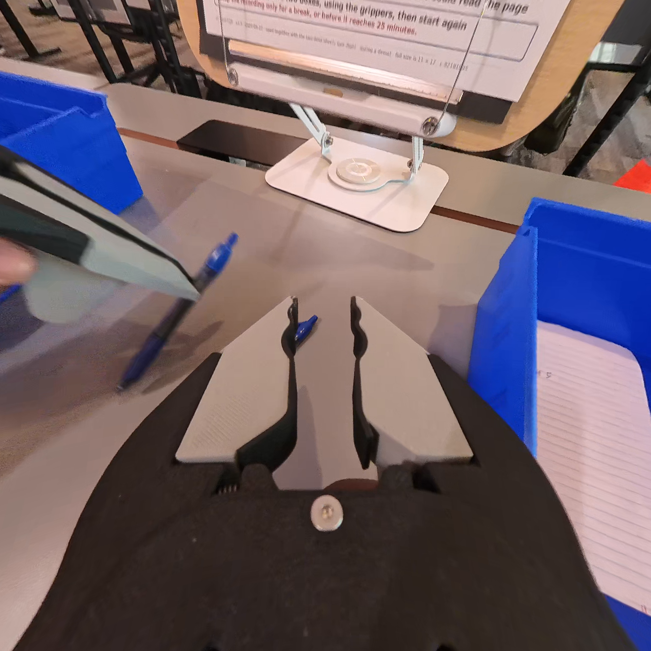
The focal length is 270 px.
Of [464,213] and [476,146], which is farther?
[464,213]

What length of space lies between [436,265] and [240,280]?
8.22 inches

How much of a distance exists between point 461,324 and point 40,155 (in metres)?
0.403

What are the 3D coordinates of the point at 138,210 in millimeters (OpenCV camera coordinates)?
(-230, -142, 337)

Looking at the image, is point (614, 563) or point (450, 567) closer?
point (450, 567)

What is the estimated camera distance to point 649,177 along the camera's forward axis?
1.154 meters

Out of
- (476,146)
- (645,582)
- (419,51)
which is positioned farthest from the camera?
(476,146)

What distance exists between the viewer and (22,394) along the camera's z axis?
20.9 cm

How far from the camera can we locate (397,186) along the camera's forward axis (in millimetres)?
373

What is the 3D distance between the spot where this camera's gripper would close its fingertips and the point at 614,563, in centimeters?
23.2

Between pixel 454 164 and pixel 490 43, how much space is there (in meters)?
0.257

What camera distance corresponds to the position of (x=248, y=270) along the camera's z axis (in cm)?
28.7

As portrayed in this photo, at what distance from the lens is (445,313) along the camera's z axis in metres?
0.263

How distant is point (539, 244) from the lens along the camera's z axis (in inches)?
8.31

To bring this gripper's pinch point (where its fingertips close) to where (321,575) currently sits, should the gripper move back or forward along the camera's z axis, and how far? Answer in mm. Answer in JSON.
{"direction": "back", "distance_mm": 110}

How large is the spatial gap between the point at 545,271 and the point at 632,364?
0.373ft

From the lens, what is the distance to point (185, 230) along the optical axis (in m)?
0.319

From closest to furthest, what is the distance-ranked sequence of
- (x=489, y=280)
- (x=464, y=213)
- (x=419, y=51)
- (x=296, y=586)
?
1. (x=296, y=586)
2. (x=419, y=51)
3. (x=489, y=280)
4. (x=464, y=213)

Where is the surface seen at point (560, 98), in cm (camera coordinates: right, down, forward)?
(15.9, -15.3, 18.5)

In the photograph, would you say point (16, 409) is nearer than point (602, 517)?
No

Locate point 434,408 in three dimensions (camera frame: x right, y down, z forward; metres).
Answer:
(0.030, 0.023, 0.075)

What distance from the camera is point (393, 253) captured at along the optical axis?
1.003ft

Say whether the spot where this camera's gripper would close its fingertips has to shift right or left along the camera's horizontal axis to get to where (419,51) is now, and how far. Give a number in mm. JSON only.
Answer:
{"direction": "right", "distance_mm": 69}

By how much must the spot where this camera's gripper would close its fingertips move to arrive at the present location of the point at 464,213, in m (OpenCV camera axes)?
(0.179, -0.129, 0.199)

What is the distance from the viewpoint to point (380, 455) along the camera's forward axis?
70 millimetres

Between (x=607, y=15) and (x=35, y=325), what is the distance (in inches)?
18.24

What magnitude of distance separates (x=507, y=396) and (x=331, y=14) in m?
0.295
